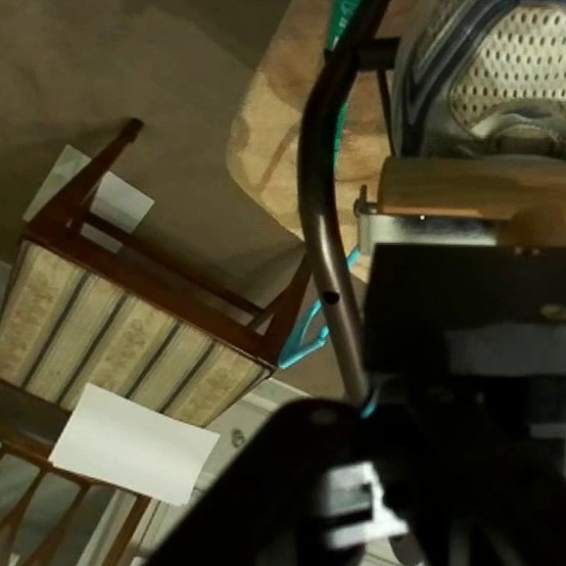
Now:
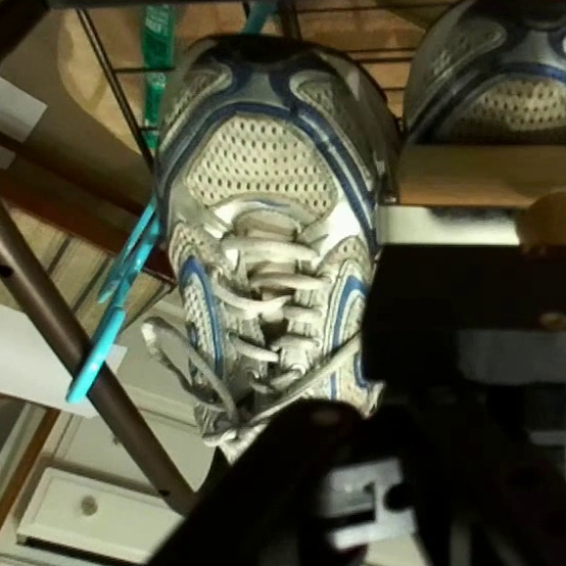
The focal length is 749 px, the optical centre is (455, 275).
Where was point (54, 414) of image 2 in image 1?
[144, 502]
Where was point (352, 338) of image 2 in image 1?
out of view
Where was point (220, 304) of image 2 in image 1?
hidden
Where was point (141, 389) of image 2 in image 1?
hidden
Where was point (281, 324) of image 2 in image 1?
hidden
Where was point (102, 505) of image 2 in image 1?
out of view
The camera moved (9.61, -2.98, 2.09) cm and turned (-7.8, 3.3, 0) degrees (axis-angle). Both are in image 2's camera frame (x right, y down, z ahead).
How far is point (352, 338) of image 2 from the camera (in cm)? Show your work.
In image 1: out of view, so can't triangulate
Estimated depth ≈ 33.8 cm
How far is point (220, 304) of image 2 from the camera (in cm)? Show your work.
In image 1: hidden, so can't triangulate
Estimated depth ≈ 33.1 cm
